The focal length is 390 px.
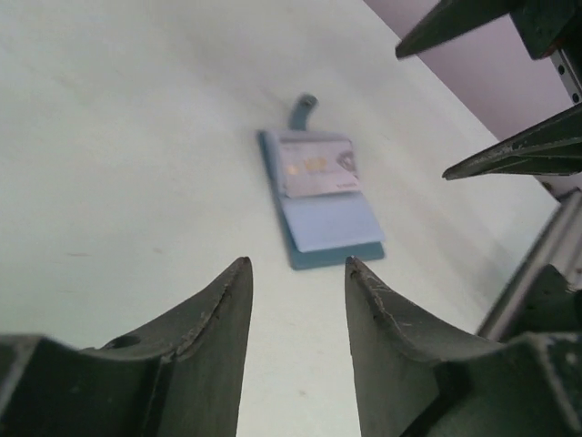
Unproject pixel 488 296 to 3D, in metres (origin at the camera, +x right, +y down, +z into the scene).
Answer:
(0.223, 0.088, 0.431)

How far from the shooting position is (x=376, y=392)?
3.22 inches

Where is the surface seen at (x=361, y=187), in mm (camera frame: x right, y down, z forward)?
(80, -35, 439)

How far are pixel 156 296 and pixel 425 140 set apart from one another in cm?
40.1

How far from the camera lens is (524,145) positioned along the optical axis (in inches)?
7.97

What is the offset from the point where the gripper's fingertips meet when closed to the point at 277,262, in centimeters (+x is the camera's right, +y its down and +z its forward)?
(-1.4, 2.2, 20.6)

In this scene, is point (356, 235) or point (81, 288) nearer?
point (81, 288)

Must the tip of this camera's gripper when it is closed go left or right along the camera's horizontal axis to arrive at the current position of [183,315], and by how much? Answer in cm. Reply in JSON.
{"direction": "left", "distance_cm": 2.8}

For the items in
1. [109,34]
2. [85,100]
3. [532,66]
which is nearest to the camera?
[85,100]

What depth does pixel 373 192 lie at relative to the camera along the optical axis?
44.3 centimetres

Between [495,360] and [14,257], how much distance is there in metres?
0.325

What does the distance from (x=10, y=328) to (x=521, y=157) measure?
33.6cm

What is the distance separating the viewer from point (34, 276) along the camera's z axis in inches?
10.96

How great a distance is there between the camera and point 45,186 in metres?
0.311

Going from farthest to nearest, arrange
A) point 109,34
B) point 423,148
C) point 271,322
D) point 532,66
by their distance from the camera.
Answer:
point 532,66 → point 423,148 → point 109,34 → point 271,322

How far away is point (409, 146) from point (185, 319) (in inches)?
18.64

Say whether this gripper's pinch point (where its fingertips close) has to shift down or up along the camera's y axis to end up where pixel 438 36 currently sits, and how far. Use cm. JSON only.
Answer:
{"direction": "up", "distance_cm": 13.5}

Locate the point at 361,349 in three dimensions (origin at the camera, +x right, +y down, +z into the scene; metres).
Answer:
(0.019, 0.034, 0.102)

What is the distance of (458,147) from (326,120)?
0.211 m

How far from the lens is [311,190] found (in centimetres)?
39.0

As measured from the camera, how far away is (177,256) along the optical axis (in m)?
0.324

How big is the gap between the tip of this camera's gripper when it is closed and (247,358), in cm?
18.4

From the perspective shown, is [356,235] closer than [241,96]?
Yes

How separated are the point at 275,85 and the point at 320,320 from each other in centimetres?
28.2

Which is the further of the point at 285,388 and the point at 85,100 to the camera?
the point at 85,100

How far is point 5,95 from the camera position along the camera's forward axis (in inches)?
13.21

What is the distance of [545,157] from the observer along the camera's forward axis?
8.50 inches
